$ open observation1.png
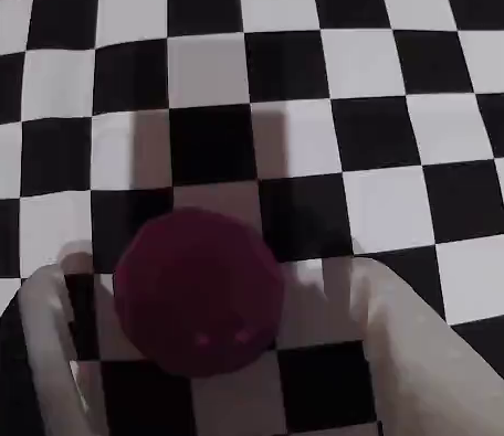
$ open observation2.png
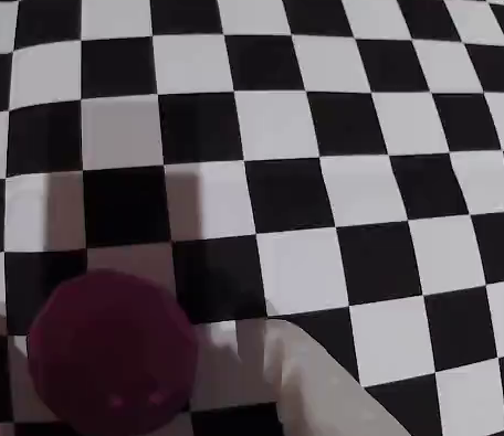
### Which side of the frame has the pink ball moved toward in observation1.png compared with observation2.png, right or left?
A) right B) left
A) right

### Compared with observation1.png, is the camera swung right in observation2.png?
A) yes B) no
A) yes

